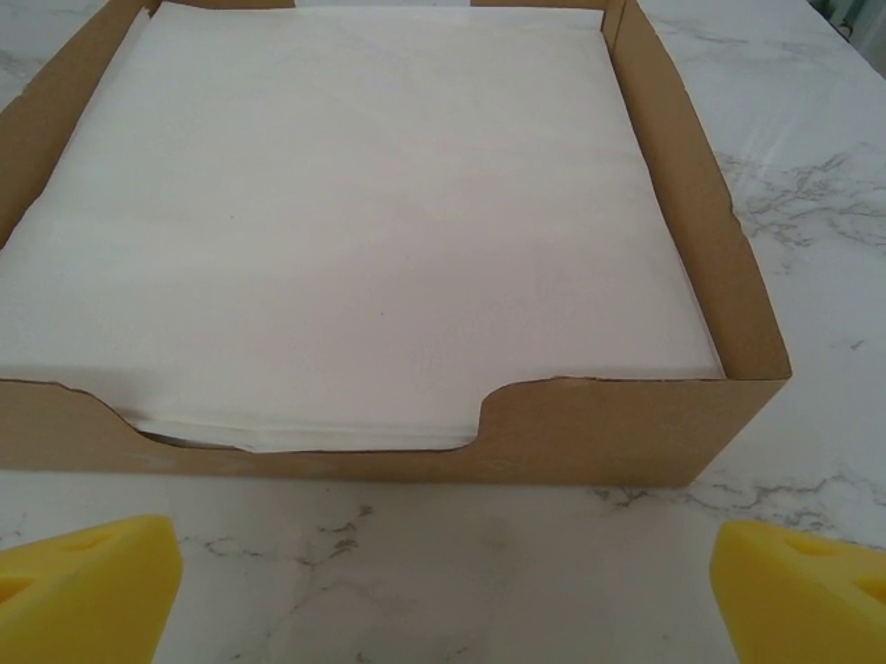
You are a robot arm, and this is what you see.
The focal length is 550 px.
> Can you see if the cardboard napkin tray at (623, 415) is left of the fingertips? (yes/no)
No
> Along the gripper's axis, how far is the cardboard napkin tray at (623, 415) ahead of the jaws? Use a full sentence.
The approach depth from the fingertips to the cardboard napkin tray at (623, 415) is about 3.1 centimetres.
